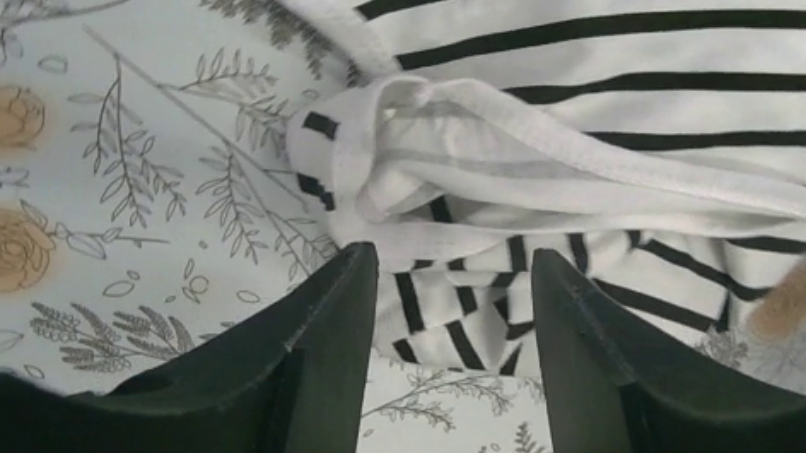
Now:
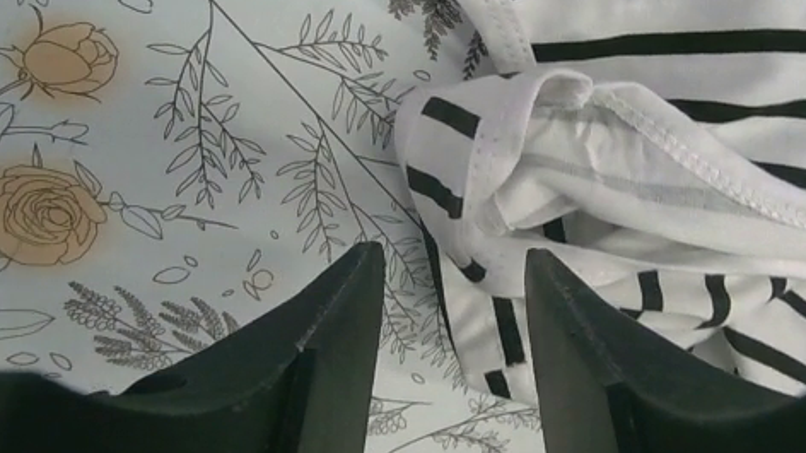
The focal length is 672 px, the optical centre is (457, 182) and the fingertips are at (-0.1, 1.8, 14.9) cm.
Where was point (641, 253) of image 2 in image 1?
[505, 223]
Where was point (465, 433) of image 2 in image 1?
[409, 405]
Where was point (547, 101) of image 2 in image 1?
[400, 104]
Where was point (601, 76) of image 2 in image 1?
[447, 76]
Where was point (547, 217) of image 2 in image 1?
[420, 202]
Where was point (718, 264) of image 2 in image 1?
[574, 224]
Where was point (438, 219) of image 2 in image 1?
[321, 214]
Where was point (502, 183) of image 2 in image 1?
[368, 177]
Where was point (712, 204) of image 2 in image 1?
[557, 173]
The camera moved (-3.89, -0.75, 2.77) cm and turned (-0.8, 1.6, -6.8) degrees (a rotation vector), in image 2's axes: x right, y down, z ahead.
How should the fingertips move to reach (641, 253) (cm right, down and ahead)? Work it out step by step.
Same point in image 1: (505, 223)
Lens distortion: small
With the camera's turn undone = (505, 223) rotated by (0.8, -1.6, 6.8) degrees = (482, 218)
Disparity in x = 482 - 641 = -159 px
Pixels from centre = 482 - 457 = 25 px
Depth = (focal length * move right - pixels from centre * move ahead) / disparity = (672 * (-3.89) - 25 * 2.77) / (-159) = (-2614.08 - 69.25) / (-159) = -2683.33 / (-159) = 16.9 cm
Right of the camera = (x - centre x) * depth / focal length = (641 - 457) * 16.9 / 672 = 4.6 cm
Down from the camera = (y - centre y) * depth / focal length = (253 - 182) * 16.9 / 672 = 1.8 cm
Offset = (right, down, depth) - fingertips = (4.6, 1.8, 16.9) - (-0.1, 1.8, 14.9) = (4.7, 0.0, 2.0) cm
Would the fingertips close on that exact spot? maybe
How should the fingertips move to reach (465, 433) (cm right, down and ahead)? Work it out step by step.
Same point in image 1: (409, 405)
Lens distortion: small
With the camera's turn undone = (409, 405) rotated by (0.8, -1.6, 6.8) degrees = (365, 387)
Disparity in x = 365 - 465 = -100 px
Pixels from centre = 365 - 457 = -92 px
Depth = (focal length * move right - pixels from centre * move ahead) / disparity = (672 * (-3.89) - (-92) * 2.77) / (-100) = (-2614.08 - (-254.84)) / (-100) = -2359.24 / (-100) = 23.6 cm
Right of the camera = (x - centre x) * depth / focal length = (465 - 457) * 23.6 / 672 = 0.3 cm
Down from the camera = (y - centre y) * depth / focal length = (433 - 182) * 23.6 / 672 = 8.8 cm
Offset = (right, down, depth) - fingertips = (0.3, 8.8, 23.6) - (-0.1, 1.8, 14.9) = (0.4, 7.0, 8.7) cm
Would the fingertips close on that exact spot? no
